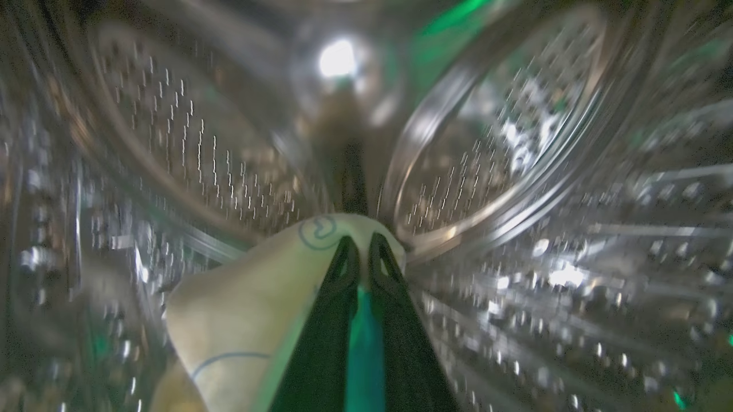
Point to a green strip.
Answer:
[363, 343]

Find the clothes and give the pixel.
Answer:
(246,308)

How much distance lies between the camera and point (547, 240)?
23.1 centimetres

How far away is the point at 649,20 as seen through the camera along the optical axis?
0.174 meters

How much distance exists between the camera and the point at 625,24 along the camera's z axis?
0.595 ft

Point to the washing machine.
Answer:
(515, 143)
